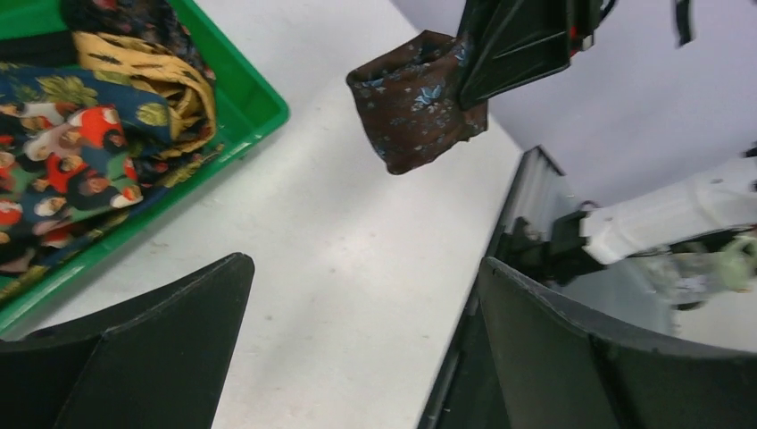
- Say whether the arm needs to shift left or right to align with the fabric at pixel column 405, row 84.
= right
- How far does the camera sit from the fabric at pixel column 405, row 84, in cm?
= 21.7
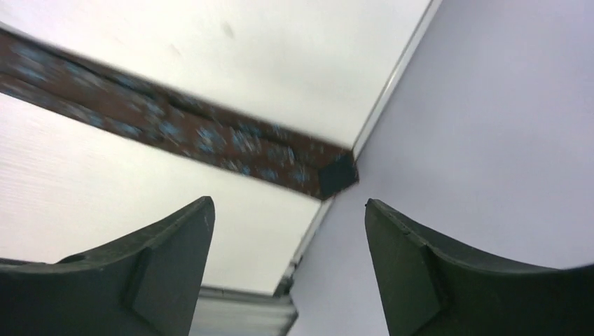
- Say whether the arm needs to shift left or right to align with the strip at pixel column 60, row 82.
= left
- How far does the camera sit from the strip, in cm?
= 26.5
